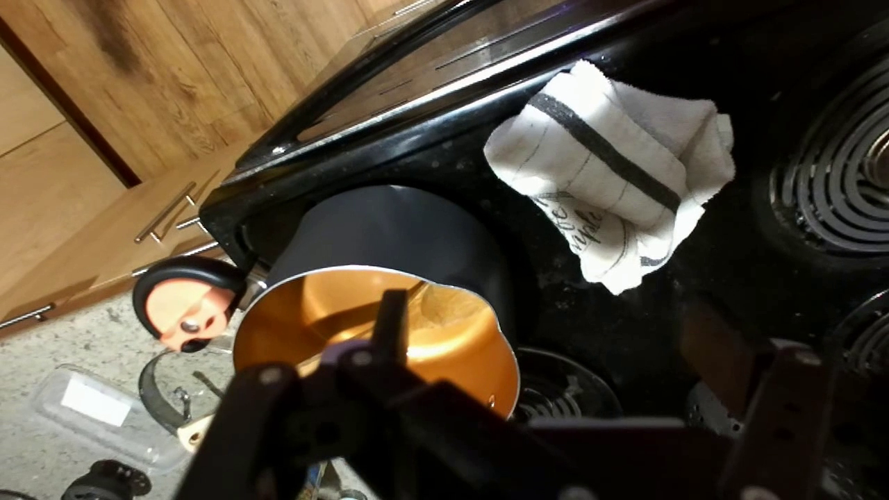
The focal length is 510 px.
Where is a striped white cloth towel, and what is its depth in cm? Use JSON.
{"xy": [619, 192], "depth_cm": 37.3}
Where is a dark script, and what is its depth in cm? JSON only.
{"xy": [582, 221], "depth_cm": 41.4}
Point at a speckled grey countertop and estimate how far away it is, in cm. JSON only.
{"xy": [91, 334], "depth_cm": 64.2}
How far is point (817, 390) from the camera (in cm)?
9.9
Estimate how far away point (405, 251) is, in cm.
35.2
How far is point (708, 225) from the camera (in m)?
0.465
